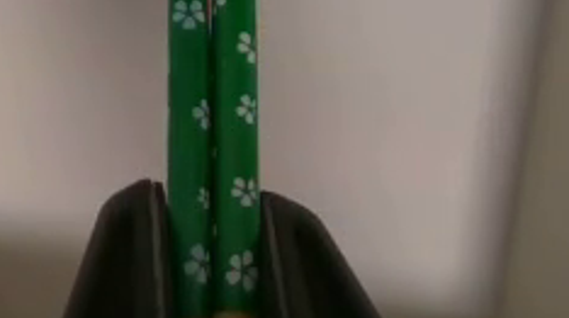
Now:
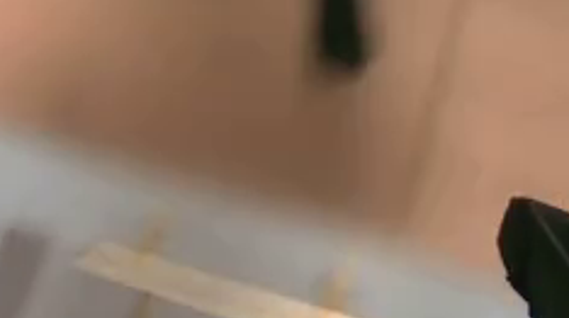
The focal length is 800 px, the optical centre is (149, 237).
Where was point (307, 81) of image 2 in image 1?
out of view
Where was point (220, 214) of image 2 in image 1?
out of view
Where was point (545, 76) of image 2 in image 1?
out of view
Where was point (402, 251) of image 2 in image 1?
out of view
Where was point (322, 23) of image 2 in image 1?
out of view
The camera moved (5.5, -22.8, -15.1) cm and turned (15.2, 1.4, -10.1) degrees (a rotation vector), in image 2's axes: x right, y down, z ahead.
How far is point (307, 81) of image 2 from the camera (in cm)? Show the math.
In image 1: out of view, so can't triangulate
Depth ≈ 28.8 cm
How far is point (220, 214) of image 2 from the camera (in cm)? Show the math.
In image 1: out of view, so can't triangulate
Depth ≈ 28.4 cm
